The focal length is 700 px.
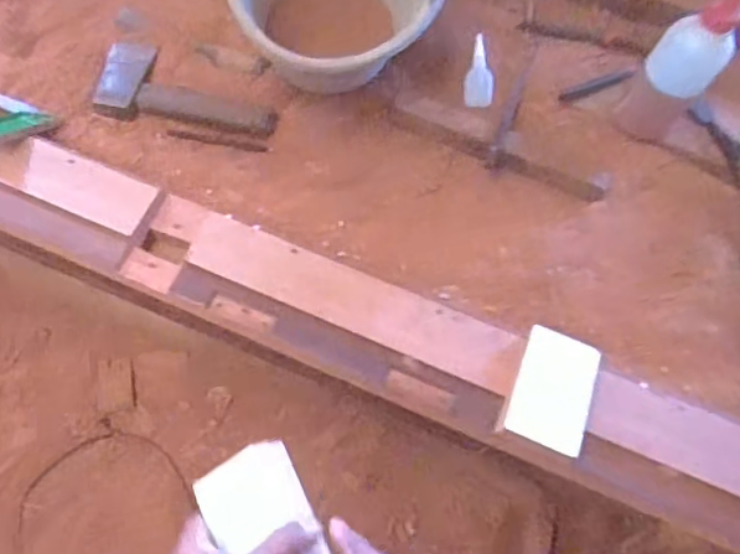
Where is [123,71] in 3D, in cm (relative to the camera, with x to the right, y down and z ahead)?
(-34.1, -28.4, 93.1)

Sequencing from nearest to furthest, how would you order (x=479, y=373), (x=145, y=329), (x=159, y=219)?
(x=479, y=373) < (x=159, y=219) < (x=145, y=329)

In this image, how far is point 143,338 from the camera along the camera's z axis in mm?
1573

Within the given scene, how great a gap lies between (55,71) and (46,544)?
37.58 inches

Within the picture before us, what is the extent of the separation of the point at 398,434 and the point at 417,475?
3.46 inches

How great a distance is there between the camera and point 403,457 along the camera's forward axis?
148.8 cm

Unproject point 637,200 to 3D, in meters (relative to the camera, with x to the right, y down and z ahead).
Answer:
(0.324, -0.095, 0.896)

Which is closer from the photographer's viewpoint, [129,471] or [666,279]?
[666,279]

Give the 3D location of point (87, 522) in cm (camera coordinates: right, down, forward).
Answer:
(-57.7, 50.1, 141.1)

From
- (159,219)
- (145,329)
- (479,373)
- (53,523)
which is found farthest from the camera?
(145,329)

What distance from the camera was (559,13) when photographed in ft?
3.471

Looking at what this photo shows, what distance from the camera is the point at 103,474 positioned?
4.802ft

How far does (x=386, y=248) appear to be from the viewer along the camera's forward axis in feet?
2.898

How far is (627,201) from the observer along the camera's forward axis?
0.894 meters

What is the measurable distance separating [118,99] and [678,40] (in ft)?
2.282

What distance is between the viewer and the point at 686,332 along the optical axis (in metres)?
0.893

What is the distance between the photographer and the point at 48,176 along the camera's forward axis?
83.6cm

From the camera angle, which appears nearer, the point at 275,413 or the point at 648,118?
the point at 648,118

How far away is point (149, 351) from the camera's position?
1565mm

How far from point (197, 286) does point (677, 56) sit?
612mm

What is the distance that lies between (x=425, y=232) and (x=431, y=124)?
148 mm

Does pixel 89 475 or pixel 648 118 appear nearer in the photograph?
pixel 648 118

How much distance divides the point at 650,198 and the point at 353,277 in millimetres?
378
